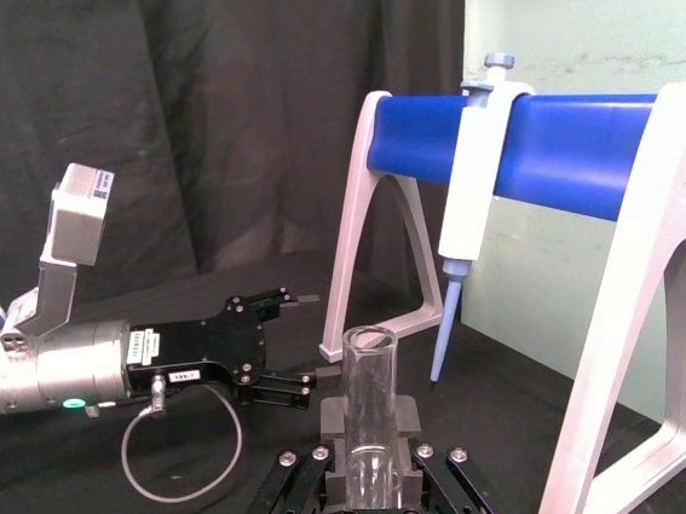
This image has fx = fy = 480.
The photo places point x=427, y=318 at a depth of 22.9 inches.
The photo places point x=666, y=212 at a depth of 9.5 inches.
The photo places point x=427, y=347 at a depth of 21.3 inches.
